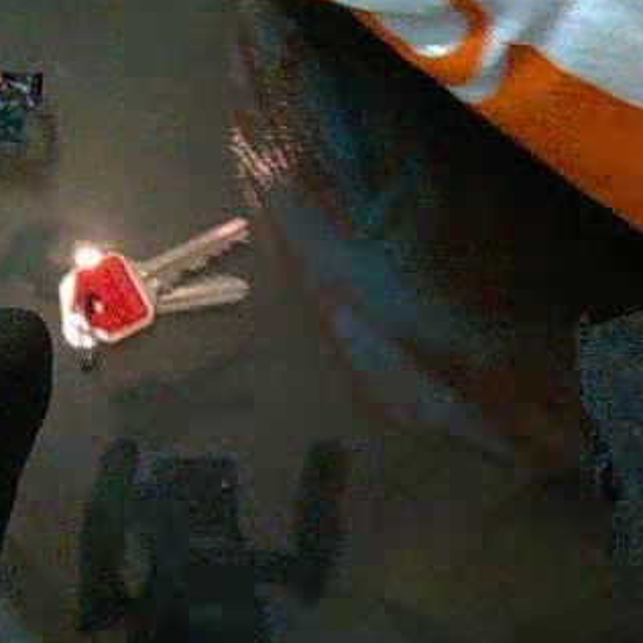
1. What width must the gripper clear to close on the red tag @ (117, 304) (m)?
Close to 0.014 meters.
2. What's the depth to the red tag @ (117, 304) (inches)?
7.4 inches from the camera.
